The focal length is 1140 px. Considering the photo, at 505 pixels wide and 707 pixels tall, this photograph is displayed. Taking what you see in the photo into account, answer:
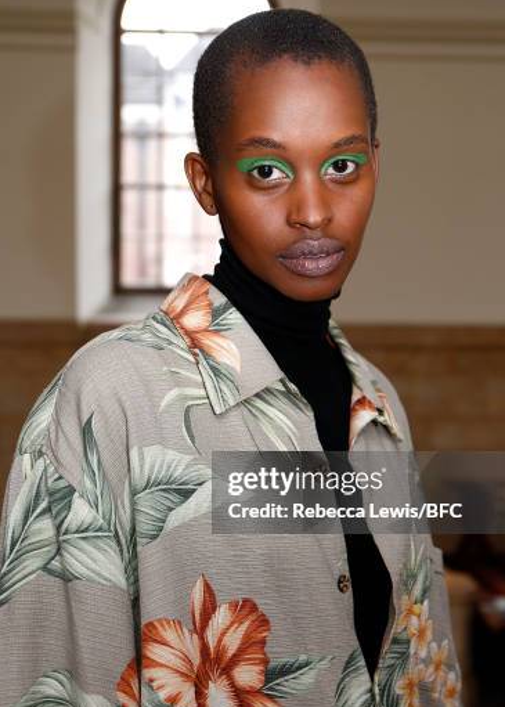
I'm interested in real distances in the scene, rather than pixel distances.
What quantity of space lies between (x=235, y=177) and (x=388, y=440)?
354 millimetres

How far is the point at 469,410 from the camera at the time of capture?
5622mm

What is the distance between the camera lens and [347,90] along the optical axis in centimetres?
106

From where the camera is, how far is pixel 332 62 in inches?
41.5

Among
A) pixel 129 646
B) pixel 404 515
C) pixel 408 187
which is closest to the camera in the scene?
pixel 129 646

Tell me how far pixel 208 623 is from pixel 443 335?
181 inches

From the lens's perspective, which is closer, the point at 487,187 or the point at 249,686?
the point at 249,686

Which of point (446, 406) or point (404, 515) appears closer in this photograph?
point (404, 515)

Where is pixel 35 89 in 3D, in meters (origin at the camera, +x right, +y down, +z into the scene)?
(-1.02, -1.24, 5.35)

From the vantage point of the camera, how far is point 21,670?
1.02 m

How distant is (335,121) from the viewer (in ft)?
3.44

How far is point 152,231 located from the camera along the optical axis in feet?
20.3

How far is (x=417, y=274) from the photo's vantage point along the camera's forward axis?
549 centimetres

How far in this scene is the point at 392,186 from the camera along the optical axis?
545 cm

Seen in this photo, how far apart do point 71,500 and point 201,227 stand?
5243mm

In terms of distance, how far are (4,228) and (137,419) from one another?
14.9 ft

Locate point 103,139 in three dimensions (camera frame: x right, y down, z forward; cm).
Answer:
(-76, -110, 585)

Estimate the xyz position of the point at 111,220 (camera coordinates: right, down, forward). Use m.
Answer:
(-0.75, -0.70, 6.06)

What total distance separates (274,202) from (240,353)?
153 mm

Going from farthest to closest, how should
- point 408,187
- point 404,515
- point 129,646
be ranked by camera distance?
1. point 408,187
2. point 404,515
3. point 129,646

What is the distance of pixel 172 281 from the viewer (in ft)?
20.3

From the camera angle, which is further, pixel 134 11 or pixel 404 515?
pixel 134 11

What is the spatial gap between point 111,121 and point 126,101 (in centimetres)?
15
